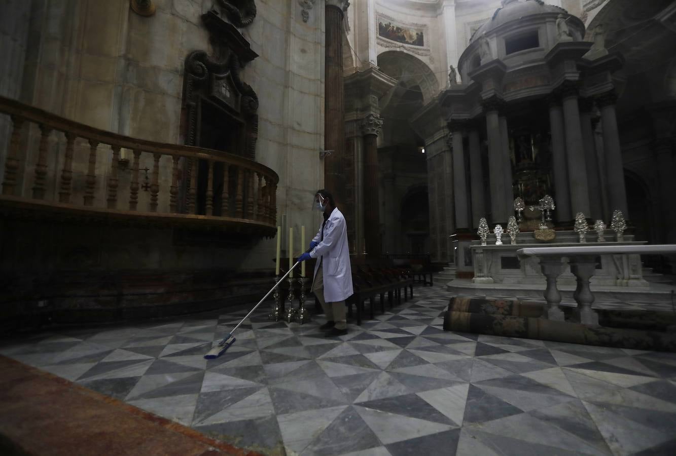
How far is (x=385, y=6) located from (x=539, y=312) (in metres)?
18.8

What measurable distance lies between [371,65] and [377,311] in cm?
1337

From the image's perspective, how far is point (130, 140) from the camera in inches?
167

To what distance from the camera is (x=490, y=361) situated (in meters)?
2.75

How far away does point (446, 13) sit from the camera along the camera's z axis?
702 inches

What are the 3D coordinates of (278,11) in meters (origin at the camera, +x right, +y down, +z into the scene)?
(-1.54, -5.58, 8.13)

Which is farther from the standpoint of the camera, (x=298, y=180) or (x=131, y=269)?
(x=298, y=180)

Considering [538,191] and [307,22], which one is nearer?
[307,22]

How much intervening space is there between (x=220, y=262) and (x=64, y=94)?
3.47 metres

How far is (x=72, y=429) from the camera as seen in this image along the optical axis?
1548mm

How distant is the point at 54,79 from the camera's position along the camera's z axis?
450 centimetres

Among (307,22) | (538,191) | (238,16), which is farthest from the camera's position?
(538,191)

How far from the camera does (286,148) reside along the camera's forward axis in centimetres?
791

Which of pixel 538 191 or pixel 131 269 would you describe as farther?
pixel 538 191

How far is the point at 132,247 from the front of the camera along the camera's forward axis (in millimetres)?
4867

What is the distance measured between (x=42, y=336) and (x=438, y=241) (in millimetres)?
15639

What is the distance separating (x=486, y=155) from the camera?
15844mm

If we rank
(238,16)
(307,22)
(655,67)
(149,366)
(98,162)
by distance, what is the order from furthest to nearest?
(655,67) → (307,22) → (238,16) → (98,162) → (149,366)

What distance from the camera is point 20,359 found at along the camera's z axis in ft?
8.99

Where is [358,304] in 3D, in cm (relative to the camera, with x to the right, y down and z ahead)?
(28, 104, 430)

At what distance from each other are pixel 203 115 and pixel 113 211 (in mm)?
3200

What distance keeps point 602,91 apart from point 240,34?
42.5 feet

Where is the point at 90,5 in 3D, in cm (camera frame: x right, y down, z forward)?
(-384, -345, 489)
